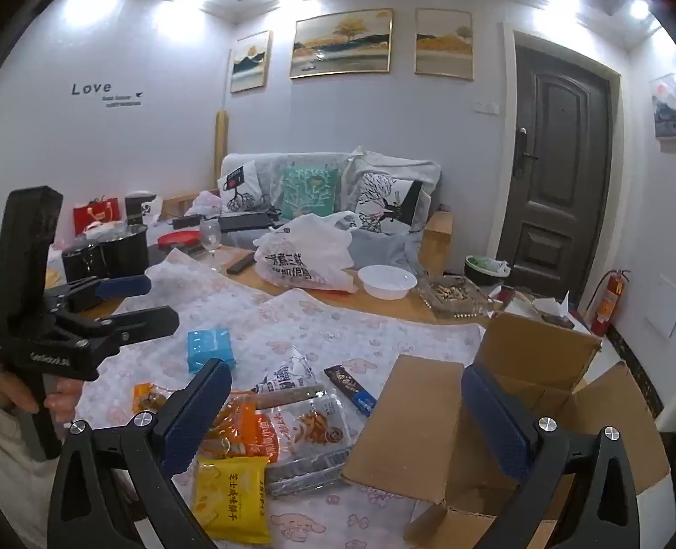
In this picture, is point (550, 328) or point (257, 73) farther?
point (257, 73)

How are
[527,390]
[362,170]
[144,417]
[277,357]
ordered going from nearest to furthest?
[144,417] → [527,390] → [277,357] → [362,170]

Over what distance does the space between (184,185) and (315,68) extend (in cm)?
140.6

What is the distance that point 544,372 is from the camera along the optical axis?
204 mm

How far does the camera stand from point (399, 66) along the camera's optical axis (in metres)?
1.433

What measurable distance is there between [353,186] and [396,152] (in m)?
0.375

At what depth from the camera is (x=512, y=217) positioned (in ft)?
5.467

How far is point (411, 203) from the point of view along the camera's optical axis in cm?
154.6

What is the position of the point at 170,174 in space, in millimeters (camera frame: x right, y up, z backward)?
(-1349, 817, -1795)

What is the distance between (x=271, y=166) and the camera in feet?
6.244

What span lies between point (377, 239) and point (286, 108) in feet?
4.340

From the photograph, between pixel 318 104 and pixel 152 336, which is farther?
pixel 318 104

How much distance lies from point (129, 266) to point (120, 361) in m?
0.324

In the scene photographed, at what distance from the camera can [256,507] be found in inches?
6.80

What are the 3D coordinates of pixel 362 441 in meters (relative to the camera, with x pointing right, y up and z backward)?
(0.017, -0.120, -0.171)

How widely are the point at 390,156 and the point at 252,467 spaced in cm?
177.8

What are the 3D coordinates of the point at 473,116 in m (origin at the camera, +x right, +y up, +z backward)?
(0.859, 1.023, -1.388)

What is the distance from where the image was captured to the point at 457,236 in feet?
5.560

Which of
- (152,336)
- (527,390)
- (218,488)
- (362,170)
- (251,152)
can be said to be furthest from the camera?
(251,152)

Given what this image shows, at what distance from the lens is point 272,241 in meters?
0.589

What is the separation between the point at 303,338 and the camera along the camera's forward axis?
1.523ft

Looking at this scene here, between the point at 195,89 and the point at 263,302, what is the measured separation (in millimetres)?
2238

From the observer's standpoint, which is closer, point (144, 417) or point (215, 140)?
point (144, 417)
